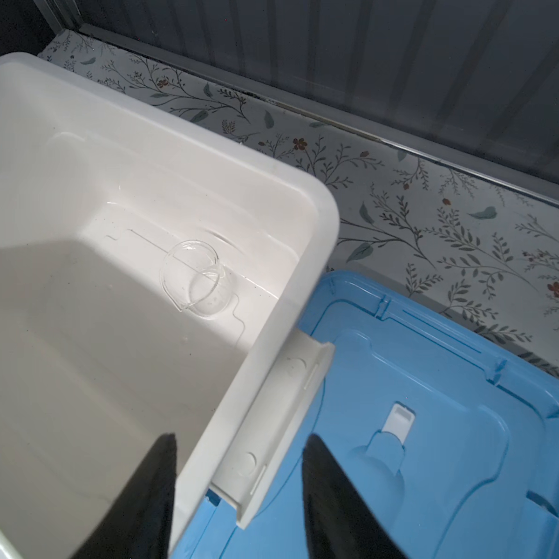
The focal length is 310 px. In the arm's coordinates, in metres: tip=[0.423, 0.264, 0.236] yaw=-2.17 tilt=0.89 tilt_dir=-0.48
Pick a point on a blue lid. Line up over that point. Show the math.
Blue lid: pixel (477, 492)
Spot straight below the gripper: (258, 436)
Offset right in the image ≈ 0.165 m
Offset up in the image ≈ -0.045 m
Image right, in the arm's axes = (cos(yaw), sin(yaw)) = (cos(-2.17), sin(-2.17)) = (-0.564, -0.826)
Image up, in the arm's axes = (-sin(yaw), cos(yaw)) = (0.826, -0.564)
Move = offset right * image right + offset up * image up = 0.165 * (-0.564, -0.826) + (-0.045) * (0.826, -0.564) = (-0.130, -0.111) m
New position = tip + move = (0.423, 0.264) + (-0.130, -0.111) = (0.293, 0.153) m
Length of the move = sqrt((-0.130)^2 + (-0.111)^2) = 0.171 m
Already lined up (within 0.02 m)? 0.171 >= 0.02, so no
